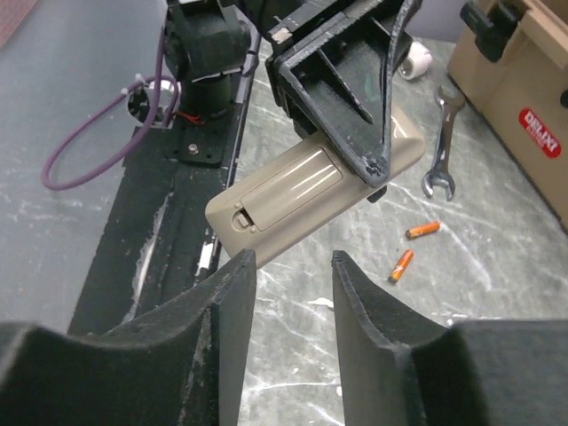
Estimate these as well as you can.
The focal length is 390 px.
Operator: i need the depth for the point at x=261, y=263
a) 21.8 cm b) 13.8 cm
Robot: a)
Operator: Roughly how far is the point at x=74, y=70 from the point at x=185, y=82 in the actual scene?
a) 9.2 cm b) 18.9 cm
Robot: b)
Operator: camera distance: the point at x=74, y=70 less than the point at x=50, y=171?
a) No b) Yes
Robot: a)
